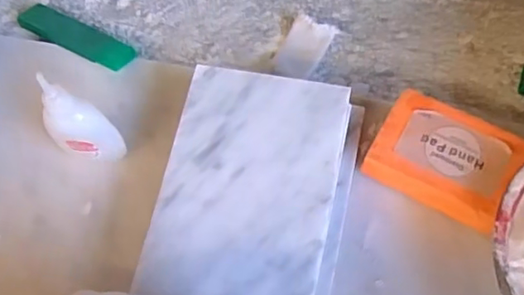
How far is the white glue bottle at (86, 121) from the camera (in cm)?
37.0
